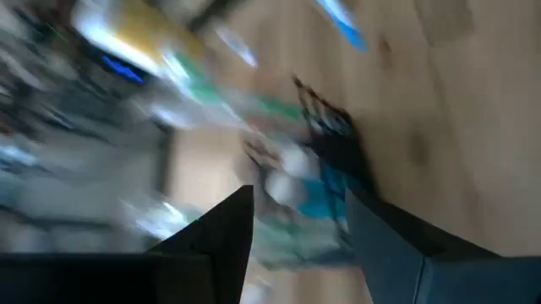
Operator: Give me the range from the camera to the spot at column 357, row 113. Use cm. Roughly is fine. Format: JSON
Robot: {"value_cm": 31}
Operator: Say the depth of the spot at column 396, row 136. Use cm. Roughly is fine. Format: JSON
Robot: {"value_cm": 27}
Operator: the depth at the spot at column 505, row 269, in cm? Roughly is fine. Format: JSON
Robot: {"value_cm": 4}
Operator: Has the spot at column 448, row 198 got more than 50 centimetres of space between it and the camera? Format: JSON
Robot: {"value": false}
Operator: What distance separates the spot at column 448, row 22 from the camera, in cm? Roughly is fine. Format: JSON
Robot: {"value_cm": 27}
